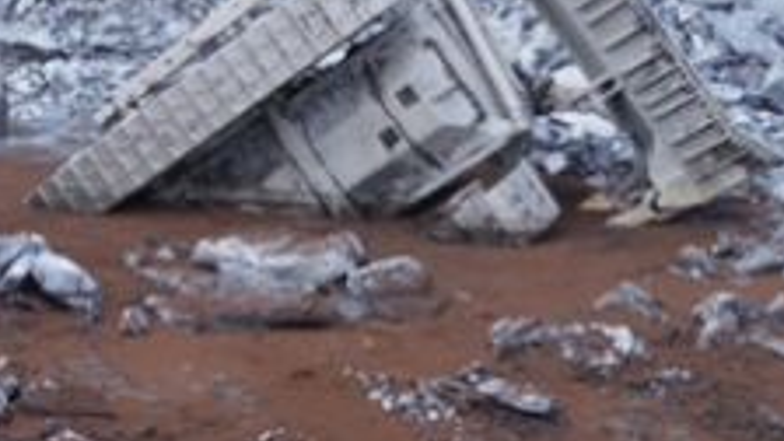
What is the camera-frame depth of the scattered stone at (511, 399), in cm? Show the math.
Edges: (475, 384), (556, 411)
Real size across the line of sight ≈ 36.6 cm
Apparent size = √((556 - 475)² + (411 - 384)²) = 85 px
Focal length ≈ 1310 px
Distance = focal length · real size / apparent size = 1310 · 36.6 / 85 = 564.1 cm
